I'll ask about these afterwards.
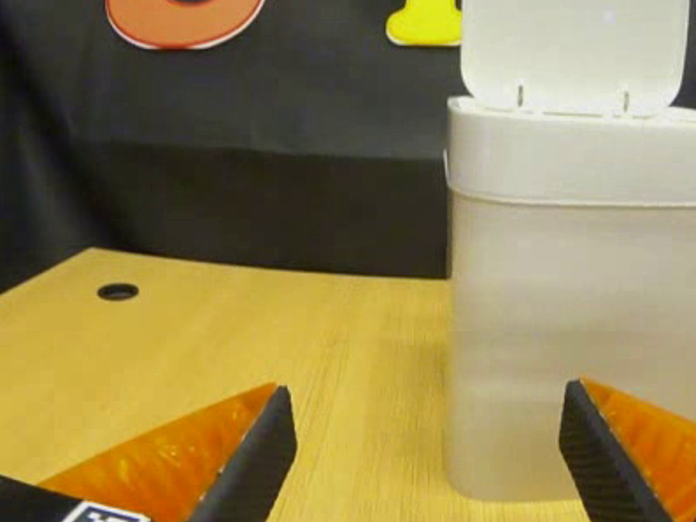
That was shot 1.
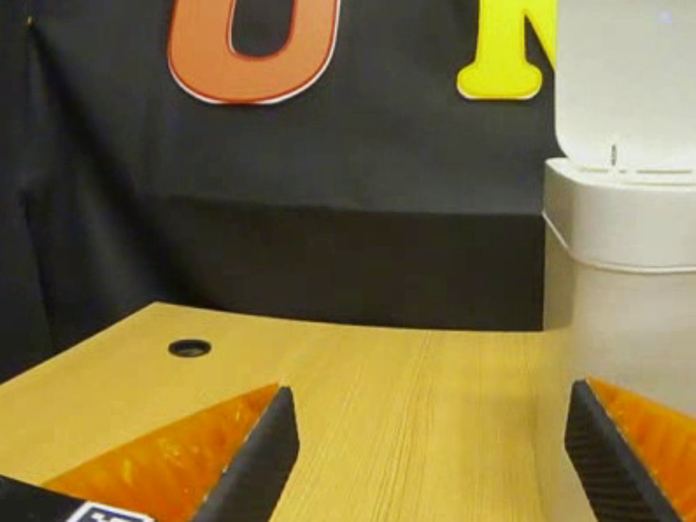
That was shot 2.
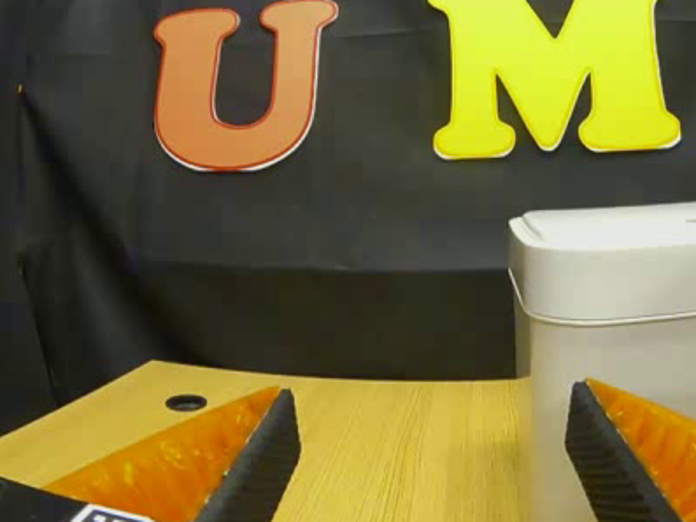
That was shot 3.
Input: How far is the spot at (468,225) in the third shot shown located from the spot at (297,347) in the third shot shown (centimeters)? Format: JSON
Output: {"answer_cm": 32.3}
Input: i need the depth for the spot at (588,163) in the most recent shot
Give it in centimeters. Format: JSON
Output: {"answer_cm": 69.3}
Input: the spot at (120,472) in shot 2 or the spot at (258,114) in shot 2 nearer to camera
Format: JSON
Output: {"answer": "spot at (120,472) in shot 2"}
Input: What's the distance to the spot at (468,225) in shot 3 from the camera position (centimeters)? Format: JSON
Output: {"answer_cm": 74.0}
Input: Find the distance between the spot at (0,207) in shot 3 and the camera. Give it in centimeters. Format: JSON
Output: {"answer_cm": 82.7}
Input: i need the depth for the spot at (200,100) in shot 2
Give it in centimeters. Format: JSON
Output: {"answer_cm": 75.5}
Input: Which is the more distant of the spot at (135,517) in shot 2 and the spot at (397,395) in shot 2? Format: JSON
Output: {"answer": "spot at (397,395) in shot 2"}
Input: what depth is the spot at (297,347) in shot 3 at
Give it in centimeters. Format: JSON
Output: {"answer_cm": 82.4}
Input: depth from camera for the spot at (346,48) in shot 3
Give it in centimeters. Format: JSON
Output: {"answer_cm": 74.0}
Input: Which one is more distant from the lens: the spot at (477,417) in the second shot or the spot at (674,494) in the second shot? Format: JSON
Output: {"answer": "spot at (477,417) in the second shot"}
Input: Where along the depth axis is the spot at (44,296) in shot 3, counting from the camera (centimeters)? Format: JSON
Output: {"answer_cm": 88.5}
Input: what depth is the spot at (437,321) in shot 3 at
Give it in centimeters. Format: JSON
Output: {"answer_cm": 77.1}
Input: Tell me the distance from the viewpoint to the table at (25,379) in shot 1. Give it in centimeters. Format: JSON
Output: {"answer_cm": 44.6}
